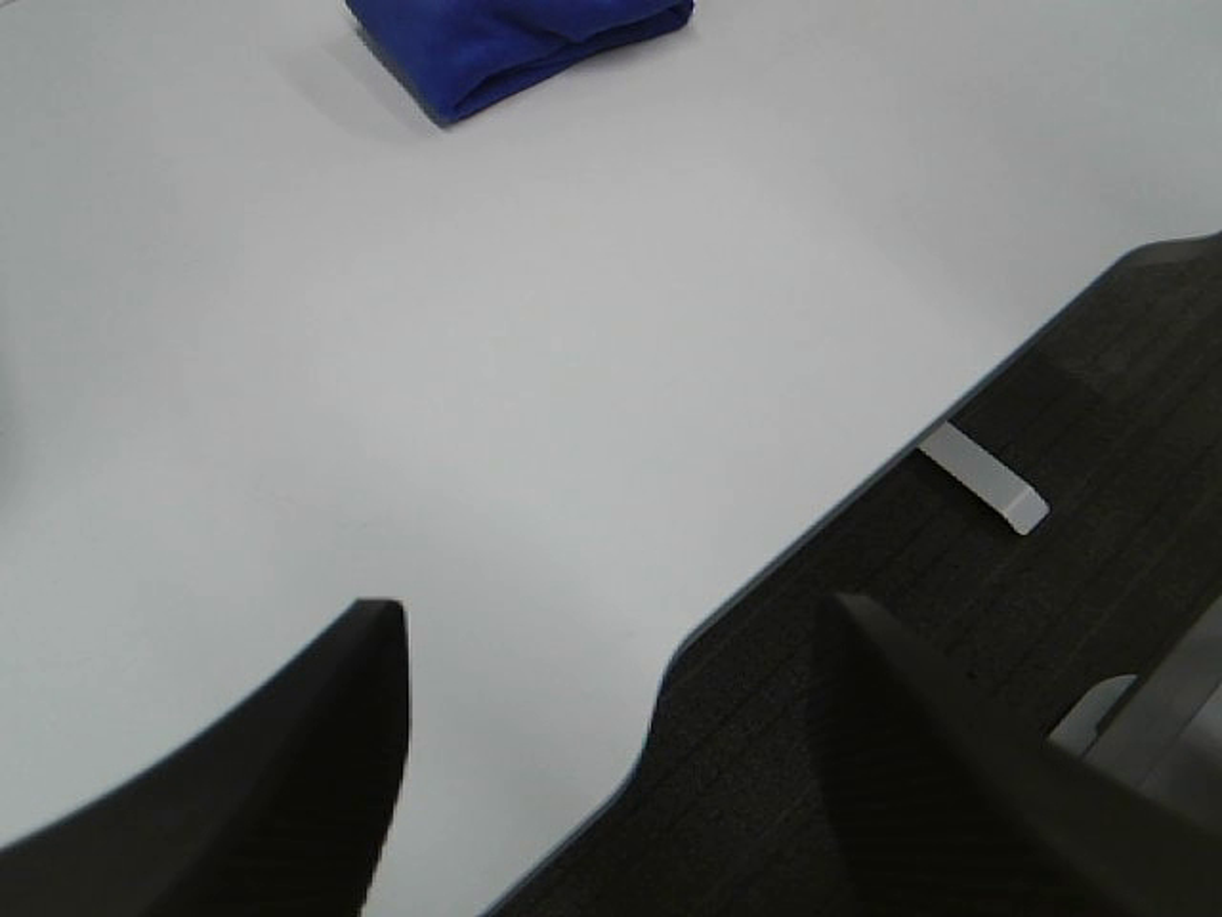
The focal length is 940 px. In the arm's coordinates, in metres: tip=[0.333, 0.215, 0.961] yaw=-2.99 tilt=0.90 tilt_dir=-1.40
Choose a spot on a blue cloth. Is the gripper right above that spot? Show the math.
Blue cloth: at (464, 52)
Spot straight below the gripper: (603, 867)
Error right in the picture ≈ -0.075 m
Error up in the picture ≈ 0.390 m
Picture right, in the arm's axes = (cos(yaw), sin(yaw)) = (cos(-2.99), sin(-2.99)) = (-0.989, -0.151)
Picture up, in the arm's axes = (-sin(yaw), cos(yaw)) = (0.151, -0.989)
Move = error right × picture right + error up × picture up = -0.075 × (-0.989, -0.151) + 0.390 × (0.151, -0.989) = (0.133, -0.374) m
New position = tip + move = (0.333, 0.215) + (0.133, -0.374) = (0.466, -0.159) m
Distance to move = √(0.133² + (-0.374)²) = 0.397 m
Lined up (within 0.02 m)? 0.397 ≥ 0.02, so no
